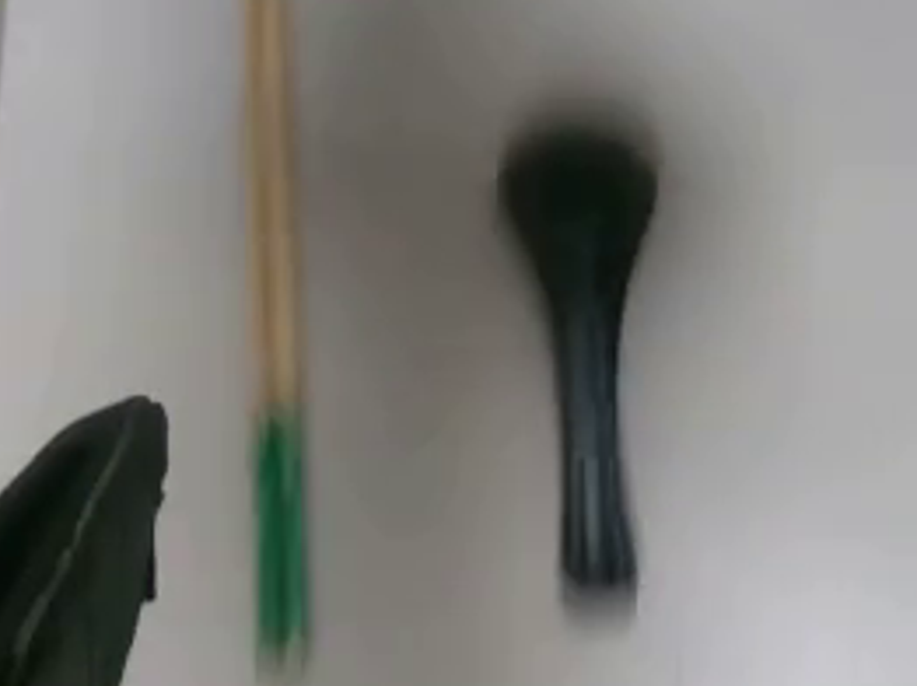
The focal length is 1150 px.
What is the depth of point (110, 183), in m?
0.304
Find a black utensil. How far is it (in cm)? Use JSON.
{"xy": [575, 173], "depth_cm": 28.8}
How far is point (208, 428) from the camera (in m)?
0.300
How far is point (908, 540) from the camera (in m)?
0.288
